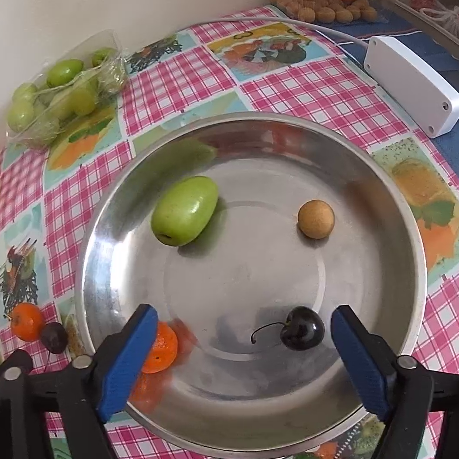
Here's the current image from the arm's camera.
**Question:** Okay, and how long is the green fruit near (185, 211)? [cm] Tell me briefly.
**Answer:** around 5.7 cm

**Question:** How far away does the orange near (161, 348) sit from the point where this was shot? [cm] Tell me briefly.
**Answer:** Around 15.2 cm.

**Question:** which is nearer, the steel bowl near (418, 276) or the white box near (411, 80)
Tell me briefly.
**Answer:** The steel bowl is the nearer one.

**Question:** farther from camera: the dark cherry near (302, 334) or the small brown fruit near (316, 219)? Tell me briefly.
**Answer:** Probably the small brown fruit.

